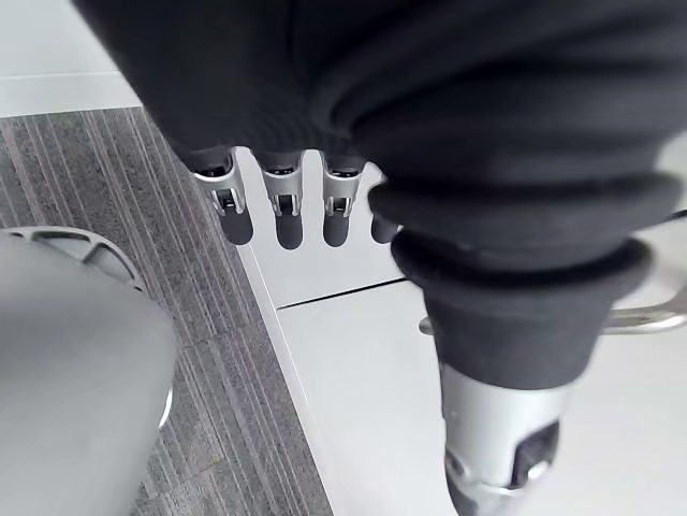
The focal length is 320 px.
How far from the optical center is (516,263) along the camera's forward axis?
0.169ft

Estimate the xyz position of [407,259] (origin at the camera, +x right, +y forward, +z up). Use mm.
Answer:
(12, 69, 1)

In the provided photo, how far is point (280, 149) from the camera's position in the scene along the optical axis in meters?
0.085

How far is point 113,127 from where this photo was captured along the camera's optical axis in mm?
522

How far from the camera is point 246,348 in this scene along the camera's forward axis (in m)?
0.591

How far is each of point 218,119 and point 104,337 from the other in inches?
3.76

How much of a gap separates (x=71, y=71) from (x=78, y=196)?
0.179 m

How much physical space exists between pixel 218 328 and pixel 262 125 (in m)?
0.563

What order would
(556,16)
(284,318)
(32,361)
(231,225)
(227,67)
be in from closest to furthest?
(556,16), (227,67), (32,361), (231,225), (284,318)

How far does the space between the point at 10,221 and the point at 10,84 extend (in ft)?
0.629

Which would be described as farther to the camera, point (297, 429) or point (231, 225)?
point (297, 429)

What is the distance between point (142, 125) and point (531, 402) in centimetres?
66.3

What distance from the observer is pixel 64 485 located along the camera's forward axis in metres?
0.091

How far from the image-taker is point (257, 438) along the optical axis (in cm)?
58.6

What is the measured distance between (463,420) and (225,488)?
648mm

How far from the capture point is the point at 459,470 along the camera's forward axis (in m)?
0.073

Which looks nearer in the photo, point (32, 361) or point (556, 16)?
point (556, 16)

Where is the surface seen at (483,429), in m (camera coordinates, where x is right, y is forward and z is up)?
(0.028, 0.067, -0.034)

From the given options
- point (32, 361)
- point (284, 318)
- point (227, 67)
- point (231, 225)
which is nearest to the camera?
point (227, 67)

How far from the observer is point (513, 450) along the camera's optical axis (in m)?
0.067

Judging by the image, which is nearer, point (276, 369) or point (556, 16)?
point (556, 16)

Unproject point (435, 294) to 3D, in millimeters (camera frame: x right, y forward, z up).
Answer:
(16, 63, -6)

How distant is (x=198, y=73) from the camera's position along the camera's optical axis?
2.46 inches
